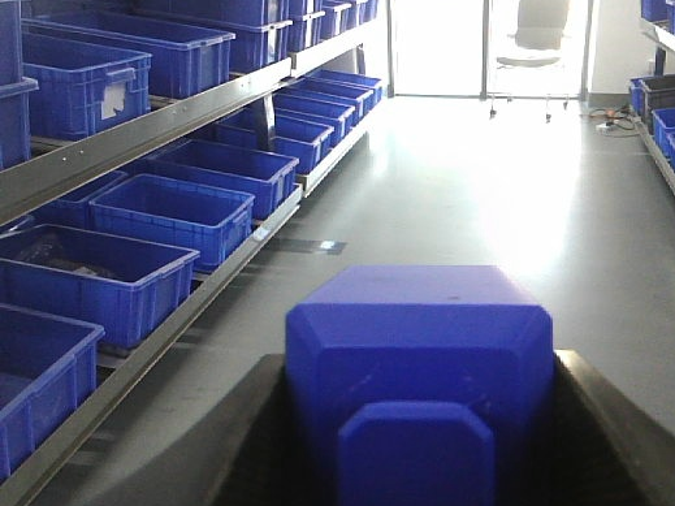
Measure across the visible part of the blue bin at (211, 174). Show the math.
Actual span: about 55.1 cm
Opposite edges: (149, 162), (290, 191)
Apparent span = sqrt((290 - 149)^2 + (191 - 162)^2) = 144 px
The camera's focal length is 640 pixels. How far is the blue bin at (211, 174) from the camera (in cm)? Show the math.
Distance from the camera = focal length * actual span / apparent span = 640 * 55.1 / 144 = 244.9 cm
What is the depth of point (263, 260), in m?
2.665
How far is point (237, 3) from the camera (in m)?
2.236
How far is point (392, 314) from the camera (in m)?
0.104
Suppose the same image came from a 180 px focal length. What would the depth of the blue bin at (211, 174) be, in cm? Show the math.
Distance from the camera = focal length * actual span / apparent span = 180 * 55.1 / 144 = 68.9 cm
